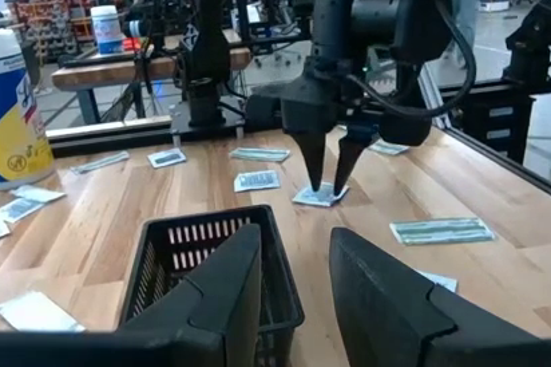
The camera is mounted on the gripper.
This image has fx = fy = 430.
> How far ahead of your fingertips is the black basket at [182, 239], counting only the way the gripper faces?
246 millimeters.
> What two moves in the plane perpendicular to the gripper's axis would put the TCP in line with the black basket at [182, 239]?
83 millimeters to the left and 127 millimeters down.
